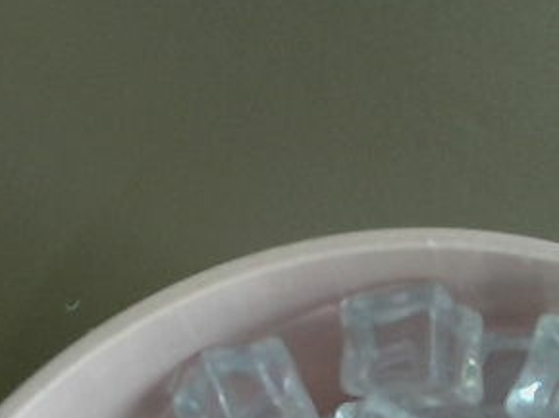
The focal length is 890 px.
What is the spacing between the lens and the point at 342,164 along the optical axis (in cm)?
25.9

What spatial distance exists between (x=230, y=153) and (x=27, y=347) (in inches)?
3.07

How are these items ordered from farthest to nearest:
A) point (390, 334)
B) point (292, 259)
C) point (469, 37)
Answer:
1. point (469, 37)
2. point (390, 334)
3. point (292, 259)

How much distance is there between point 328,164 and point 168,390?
0.095 metres

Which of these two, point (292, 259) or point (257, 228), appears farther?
point (257, 228)

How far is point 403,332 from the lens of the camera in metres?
0.182

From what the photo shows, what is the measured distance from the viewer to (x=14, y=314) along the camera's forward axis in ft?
0.801

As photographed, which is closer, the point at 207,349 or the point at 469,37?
the point at 207,349

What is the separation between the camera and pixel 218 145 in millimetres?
257

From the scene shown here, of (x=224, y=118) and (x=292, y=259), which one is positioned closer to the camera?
(x=292, y=259)

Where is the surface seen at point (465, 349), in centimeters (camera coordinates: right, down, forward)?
(3.9, 2.9, 18.4)

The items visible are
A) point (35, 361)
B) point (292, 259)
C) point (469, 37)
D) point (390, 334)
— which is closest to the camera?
point (292, 259)

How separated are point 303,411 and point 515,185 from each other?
110mm

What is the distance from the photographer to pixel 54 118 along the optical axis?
0.256 metres

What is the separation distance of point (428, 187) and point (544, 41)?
0.192 ft

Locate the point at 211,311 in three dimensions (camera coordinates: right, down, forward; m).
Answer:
(-0.013, 0.019, 0.163)

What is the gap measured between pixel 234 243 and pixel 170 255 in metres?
0.018

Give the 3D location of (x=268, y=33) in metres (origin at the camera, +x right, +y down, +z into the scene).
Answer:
(-0.003, -0.051, 0.265)

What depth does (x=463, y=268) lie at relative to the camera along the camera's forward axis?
165mm

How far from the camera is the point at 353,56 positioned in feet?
0.871

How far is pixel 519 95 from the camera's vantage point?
0.267 metres

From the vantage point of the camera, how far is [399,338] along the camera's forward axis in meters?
0.182
